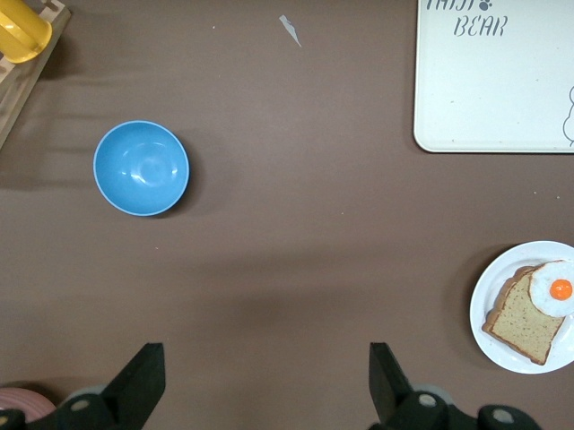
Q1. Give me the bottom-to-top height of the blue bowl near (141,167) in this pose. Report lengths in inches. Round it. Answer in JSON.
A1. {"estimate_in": 2}

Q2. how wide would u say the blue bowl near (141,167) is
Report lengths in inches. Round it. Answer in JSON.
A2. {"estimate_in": 5}

